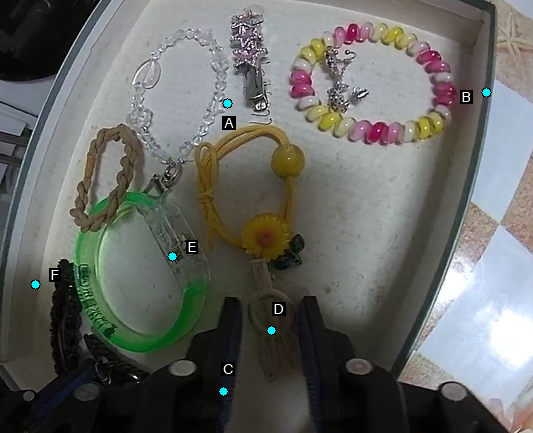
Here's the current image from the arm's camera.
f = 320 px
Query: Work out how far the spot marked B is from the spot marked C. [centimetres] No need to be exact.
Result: 13 centimetres
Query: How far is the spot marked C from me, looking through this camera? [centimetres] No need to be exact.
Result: 7 centimetres
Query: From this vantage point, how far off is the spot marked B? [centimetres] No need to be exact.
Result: 9 centimetres
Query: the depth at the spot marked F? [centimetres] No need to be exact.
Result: 18 centimetres
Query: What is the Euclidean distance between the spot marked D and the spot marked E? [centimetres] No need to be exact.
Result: 5 centimetres
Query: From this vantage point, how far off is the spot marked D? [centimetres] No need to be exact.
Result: 13 centimetres
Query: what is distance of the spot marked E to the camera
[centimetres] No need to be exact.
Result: 14 centimetres
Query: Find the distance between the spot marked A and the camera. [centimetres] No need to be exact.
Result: 15 centimetres
